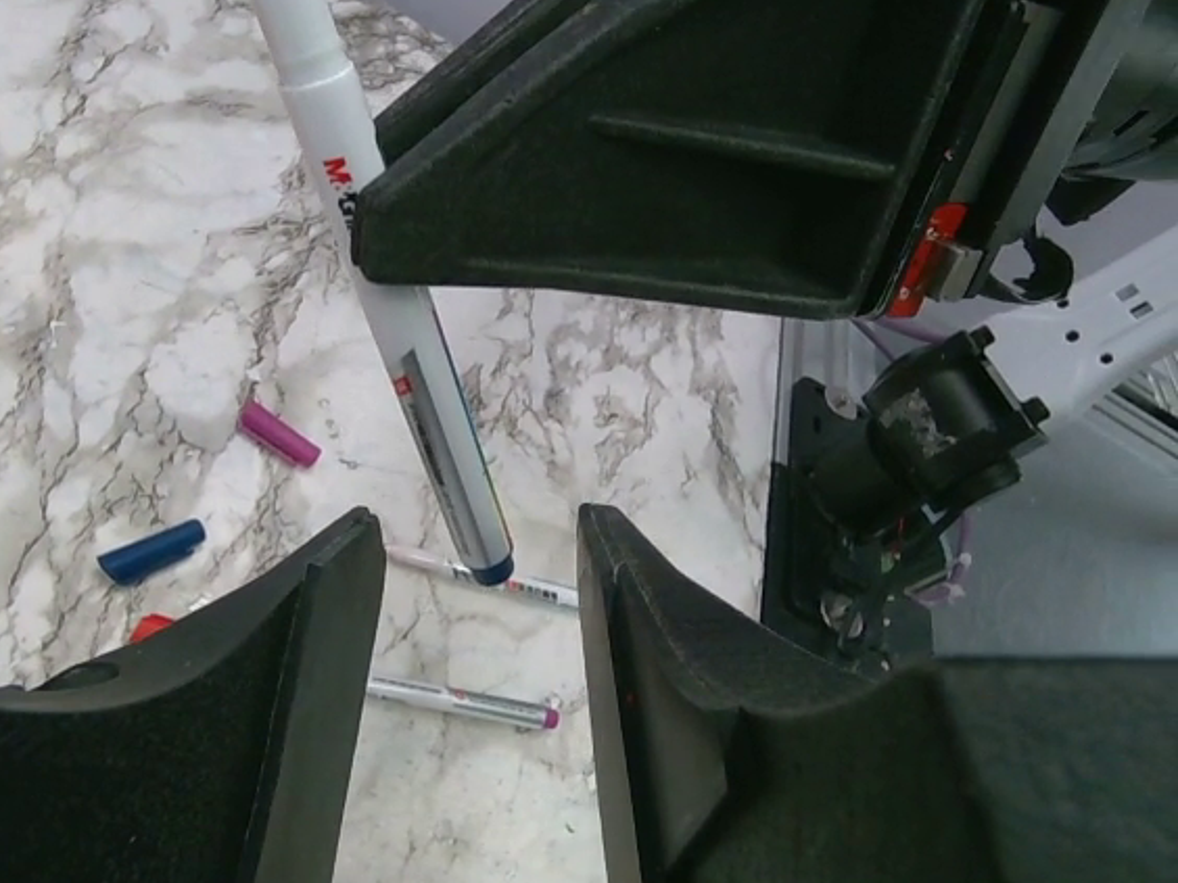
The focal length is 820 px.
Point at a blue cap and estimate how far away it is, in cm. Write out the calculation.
Position in the image: (130, 562)
Endpoints: (107, 573), (206, 535)
Apparent size = √((206 - 107)² + (573 - 535)²) = 106 px
Physical size ≈ 4.0 cm
Depth = focal length × physical size / apparent size = 820 × 4.0 / 106 = 30.9 cm
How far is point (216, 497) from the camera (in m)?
0.366
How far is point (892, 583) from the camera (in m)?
0.523
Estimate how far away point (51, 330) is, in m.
0.374
